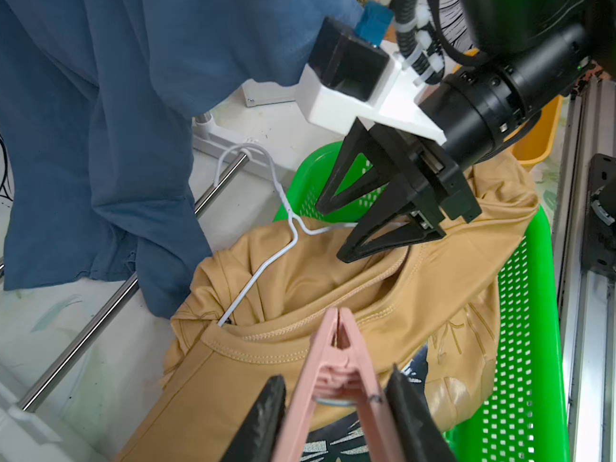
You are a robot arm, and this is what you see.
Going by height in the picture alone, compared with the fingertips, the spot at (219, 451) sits lower.
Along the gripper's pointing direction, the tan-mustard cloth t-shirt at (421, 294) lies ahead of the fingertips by 6.0 inches.
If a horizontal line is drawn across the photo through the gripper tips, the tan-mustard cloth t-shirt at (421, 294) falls above it.
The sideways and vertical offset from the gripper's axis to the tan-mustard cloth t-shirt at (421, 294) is 2.7 inches to the right and 3.7 inches down.
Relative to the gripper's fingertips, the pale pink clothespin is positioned 0.0 inches to the left, 0.4 inches up and 0.1 inches back.
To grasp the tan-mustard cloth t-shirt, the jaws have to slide right.
